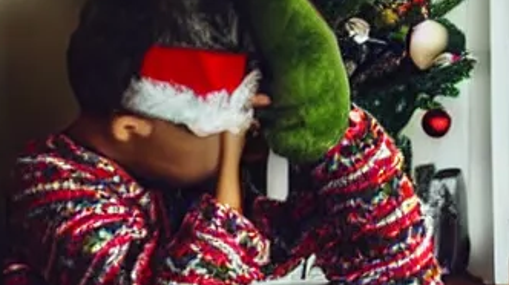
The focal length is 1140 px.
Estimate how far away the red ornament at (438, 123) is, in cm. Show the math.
Opposite edges: (436, 107), (436, 138)
Real span ~ 6.6 cm
Span in the image = 138 - 107 = 31 px
Distance = focal length * real span / span in the image = 1140 * 6.6 / 31 = 242.7 cm
